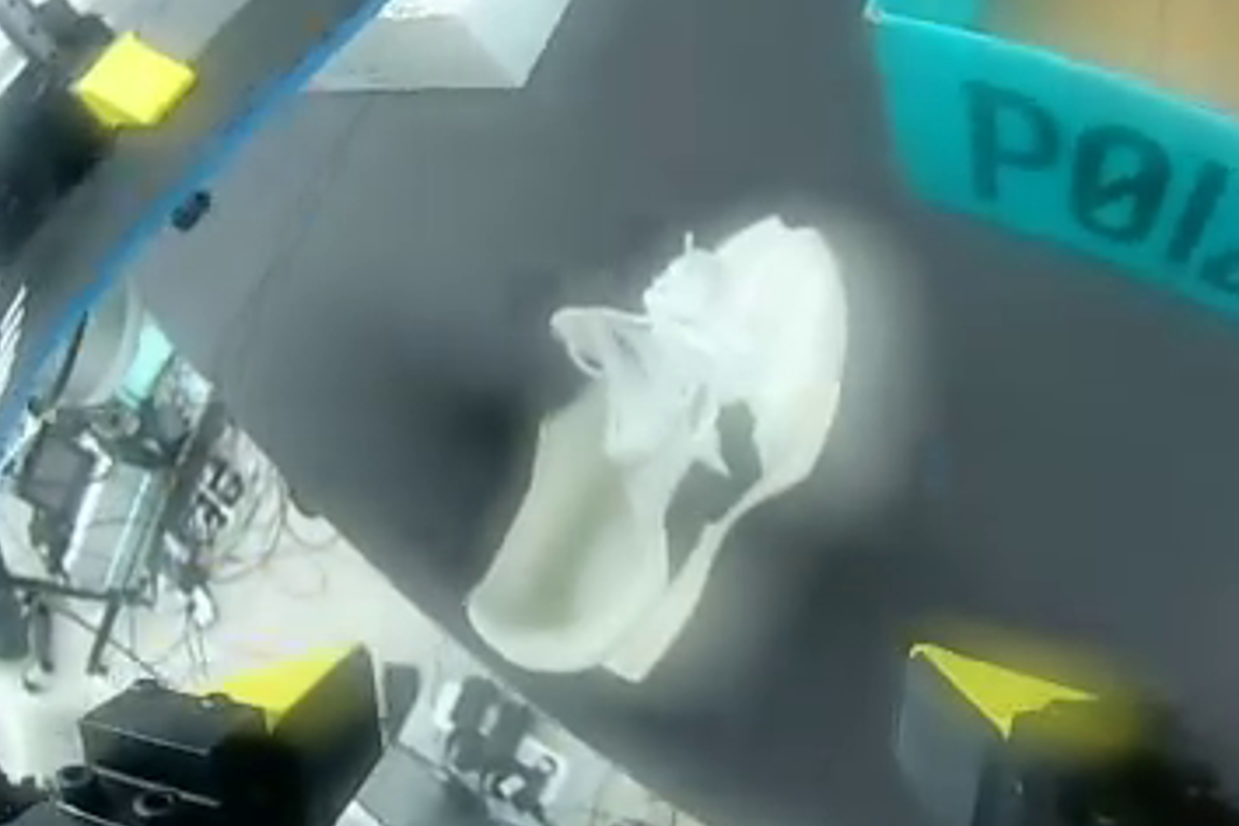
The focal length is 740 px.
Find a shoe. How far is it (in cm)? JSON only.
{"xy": [708, 400], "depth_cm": 36.4}
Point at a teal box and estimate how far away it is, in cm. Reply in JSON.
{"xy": [1048, 145], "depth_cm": 31.2}
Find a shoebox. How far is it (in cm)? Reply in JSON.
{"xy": [474, 15], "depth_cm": 53.5}
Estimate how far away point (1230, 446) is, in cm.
31.5
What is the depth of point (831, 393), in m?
0.407
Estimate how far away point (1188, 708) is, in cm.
28.7
